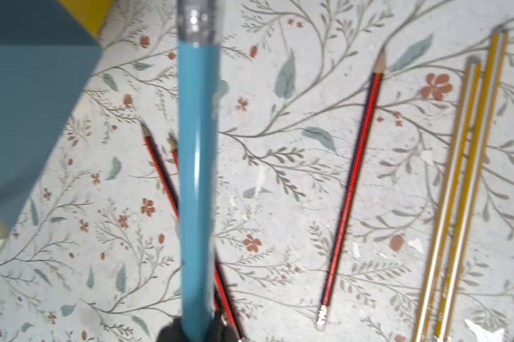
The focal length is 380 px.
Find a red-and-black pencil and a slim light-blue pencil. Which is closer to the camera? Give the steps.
Red-and-black pencil: pixel (380, 64), depth ~ 23.8 cm
Slim light-blue pencil: pixel (201, 192), depth ~ 7.7 cm
Compare the depths: 7.7 < 23.8
Closer: slim light-blue pencil
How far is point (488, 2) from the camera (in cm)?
20.7
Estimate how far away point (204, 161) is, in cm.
7.4
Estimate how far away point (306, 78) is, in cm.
26.4
